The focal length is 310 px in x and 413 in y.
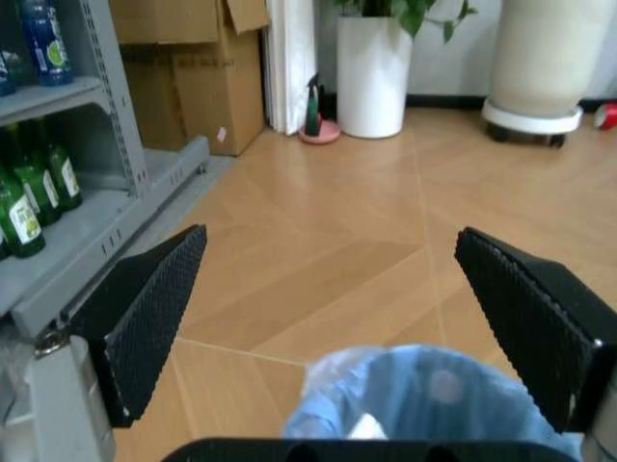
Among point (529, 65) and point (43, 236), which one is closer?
point (43, 236)

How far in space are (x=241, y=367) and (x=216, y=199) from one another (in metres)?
0.636

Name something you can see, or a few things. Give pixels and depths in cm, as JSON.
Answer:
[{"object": "trash bin", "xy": [424, 403], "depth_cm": 35.1}]

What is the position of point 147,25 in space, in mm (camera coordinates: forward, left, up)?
(1272, 648, 639)

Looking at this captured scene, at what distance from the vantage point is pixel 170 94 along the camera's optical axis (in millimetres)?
1413

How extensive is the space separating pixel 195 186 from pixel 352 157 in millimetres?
681

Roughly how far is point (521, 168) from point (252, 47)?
1.245 meters

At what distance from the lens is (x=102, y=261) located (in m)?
0.845

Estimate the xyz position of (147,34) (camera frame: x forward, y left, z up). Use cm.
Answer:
(128.3, 65.3, 61.8)

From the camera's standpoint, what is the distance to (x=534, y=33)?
1288 mm

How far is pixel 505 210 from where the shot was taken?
1048mm

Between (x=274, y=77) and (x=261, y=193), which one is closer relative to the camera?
(x=261, y=193)

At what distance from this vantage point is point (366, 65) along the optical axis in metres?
1.449

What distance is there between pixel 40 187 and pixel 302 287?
708mm

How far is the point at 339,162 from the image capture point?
137.3 centimetres

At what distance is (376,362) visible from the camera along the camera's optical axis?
33.5cm

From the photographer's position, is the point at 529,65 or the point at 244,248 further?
the point at 529,65

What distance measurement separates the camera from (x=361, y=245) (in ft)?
3.054
